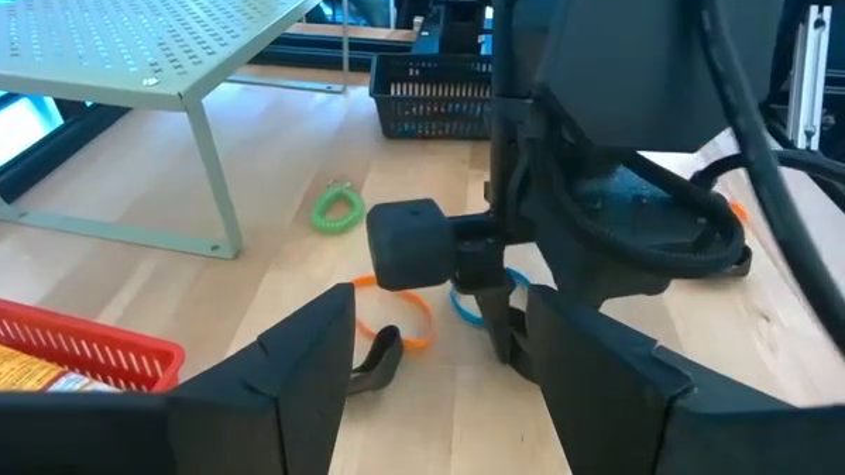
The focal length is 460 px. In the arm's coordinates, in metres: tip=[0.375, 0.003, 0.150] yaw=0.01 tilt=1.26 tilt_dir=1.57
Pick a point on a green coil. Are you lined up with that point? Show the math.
Green coil: pixel (337, 209)
Going straight down, the gripper lands: below the picture
Error right in the picture ≈ -0.057 m
Error up in the picture ≈ 0.239 m
Picture right, in the arm's axes = (cos(yaw), sin(yaw)) = (cos(0.01), sin(0.01)) = (1.000, 0.010)
Picture up, in the arm's axes = (-sin(yaw), cos(yaw)) = (-0.010, 1.000)
Move = error right · picture right + error up · picture up = -0.057 · (1.000, 0.010) + 0.239 · (-0.010, 1.000) = (-0.059, 0.238) m
New position = tip + move = (0.375, 0.003) + (-0.059, 0.238) = (0.316, 0.241) m
Length of the move = √((-0.059)² + 0.238²) = 0.245 m
Lined up (within 0.02 m)? 0.245 ≥ 0.02, so no
